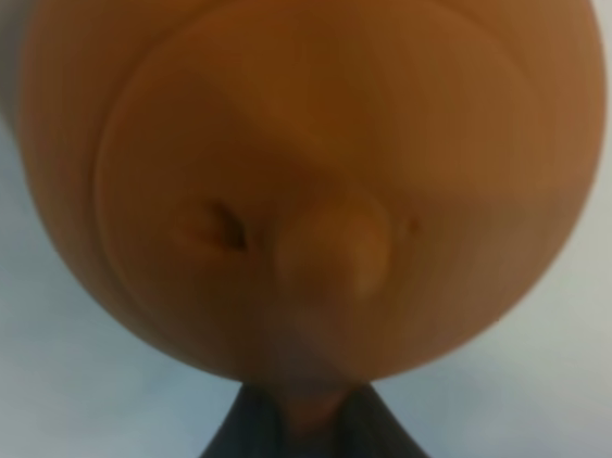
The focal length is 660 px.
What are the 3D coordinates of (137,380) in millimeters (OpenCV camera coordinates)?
(-55, 50, 216)

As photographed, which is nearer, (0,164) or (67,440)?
(0,164)

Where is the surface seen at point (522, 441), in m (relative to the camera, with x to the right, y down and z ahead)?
(0.087, 0.085, 0.267)

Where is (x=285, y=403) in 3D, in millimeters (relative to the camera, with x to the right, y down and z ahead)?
(-3, 26, 97)

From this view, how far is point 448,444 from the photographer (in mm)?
263

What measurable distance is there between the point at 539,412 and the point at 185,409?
134 mm

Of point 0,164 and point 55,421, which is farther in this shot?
point 55,421

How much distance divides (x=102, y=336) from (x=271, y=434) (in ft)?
0.380

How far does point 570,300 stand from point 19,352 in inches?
6.88

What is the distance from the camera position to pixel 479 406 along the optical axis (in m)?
0.249

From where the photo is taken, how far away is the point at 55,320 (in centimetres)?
19.6

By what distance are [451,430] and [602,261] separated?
93 millimetres

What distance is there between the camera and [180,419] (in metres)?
0.231

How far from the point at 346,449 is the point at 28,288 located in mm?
121

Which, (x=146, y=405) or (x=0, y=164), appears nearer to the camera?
(x=0, y=164)

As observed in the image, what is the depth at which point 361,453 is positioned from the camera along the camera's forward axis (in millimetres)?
94

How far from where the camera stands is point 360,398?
0.356 feet

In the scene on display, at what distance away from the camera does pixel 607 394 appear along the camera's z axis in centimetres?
25.0

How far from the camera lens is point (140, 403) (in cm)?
22.4

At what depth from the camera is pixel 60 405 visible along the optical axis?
0.728 ft

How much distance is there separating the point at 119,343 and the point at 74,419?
44 mm
